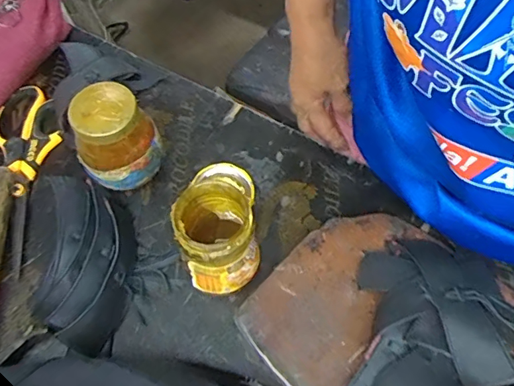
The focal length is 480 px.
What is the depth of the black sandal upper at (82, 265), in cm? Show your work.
Opposite edges: (87, 181), (73, 349)
Physical size ≈ 14.1 cm
Size in the image = √((87 − 73)² + (349 − 181)²) = 169 px
Depth = focal length × physical size / size in the image = 480 × 14.1 / 169 = 40.0 cm
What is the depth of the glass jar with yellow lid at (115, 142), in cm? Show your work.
Opposite edges: (115, 81), (115, 190)
Physical size ≈ 9.5 cm
Size in the image = 190 − 81 = 109 px
Depth = focal length × physical size / size in the image = 480 × 9.5 / 109 = 41.8 cm
